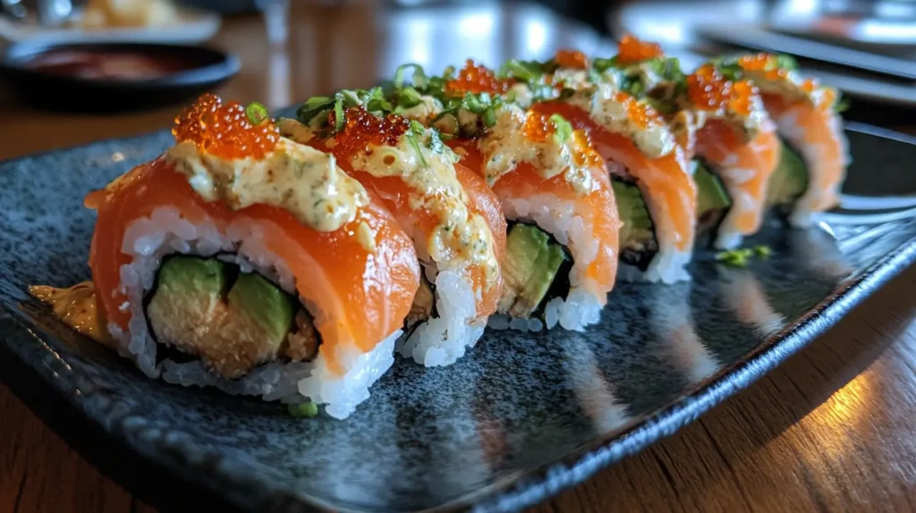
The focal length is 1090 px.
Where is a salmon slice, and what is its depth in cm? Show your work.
Position in the image: (310, 257)
Opposite edges: (85, 202), (415, 292)
Size in pixels = √((415 - 85)² + (292 - 202)²) = 342 px
Real size ≈ 5.6 cm
Distance from the camera = focal length · real size / size in pixels = 1090 · 5.6 / 342 = 17.8 cm
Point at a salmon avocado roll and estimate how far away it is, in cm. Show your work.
Position in the image: (250, 265)
Opposite edges: (97, 191), (395, 337)
Size in pixels = √((395 - 97)² + (337 - 191)²) = 332 px
Real size ≈ 5.5 cm
Distance from the camera = focal length · real size / size in pixels = 1090 · 5.5 / 332 = 18.1 cm
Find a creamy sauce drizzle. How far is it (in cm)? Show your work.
Position in the image: (275, 182)
Opposite edges: (165, 158), (368, 200)
Size in pixels = √((368 - 165)² + (200 - 158)²) = 207 px
Real size ≈ 3.3 cm
Distance from the camera = focal length · real size / size in pixels = 1090 · 3.3 / 207 = 17.4 cm
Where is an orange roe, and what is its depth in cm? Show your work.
Position in the image: (224, 130)
Opposite edges: (176, 117), (275, 143)
Size in pixels = √((275 - 176)² + (143 - 117)²) = 102 px
Real size ≈ 1.7 cm
Distance from the camera = focal length · real size / size in pixels = 1090 · 1.7 / 102 = 18.2 cm
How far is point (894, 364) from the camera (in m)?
0.212
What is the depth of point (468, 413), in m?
0.185
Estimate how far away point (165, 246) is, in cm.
18.3
